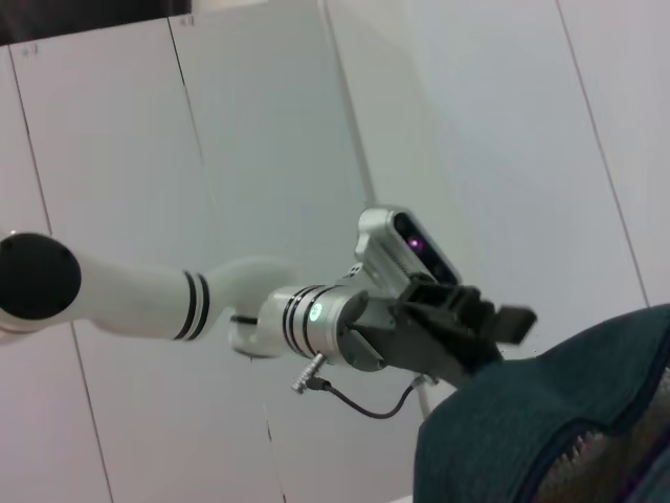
Q1. how far is point (554, 269) from point (217, 222) in real life
A1. about 0.84 m

Q2. Of point (607, 170) and point (554, 269), is the latter farther from the camera? Return a boolean.
A2. true

Q3. Work out how far point (184, 187) is from the camera's viewpoint.
A3. about 1.45 m

Q4. Depth of point (351, 467) from the viewer?
A4. about 1.37 m

Q5. Camera distance of point (102, 131)?
A5. about 1.46 m

Q6. Can you measure point (102, 131) to point (127, 116)?
A6. about 0.07 m

